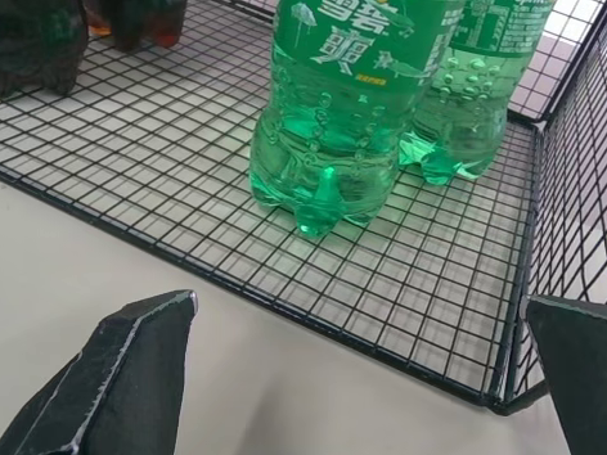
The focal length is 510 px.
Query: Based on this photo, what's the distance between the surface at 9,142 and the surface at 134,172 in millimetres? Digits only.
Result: 55
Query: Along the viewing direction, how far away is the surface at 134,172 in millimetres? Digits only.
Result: 227
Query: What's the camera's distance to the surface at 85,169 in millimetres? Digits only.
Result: 221
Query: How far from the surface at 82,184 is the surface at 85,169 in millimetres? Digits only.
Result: 11
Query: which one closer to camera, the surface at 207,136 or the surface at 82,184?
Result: surface at 82,184
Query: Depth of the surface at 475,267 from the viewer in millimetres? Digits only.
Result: 230
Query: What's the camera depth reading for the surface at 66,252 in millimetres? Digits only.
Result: 181
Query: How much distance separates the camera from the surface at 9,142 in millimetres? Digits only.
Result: 226
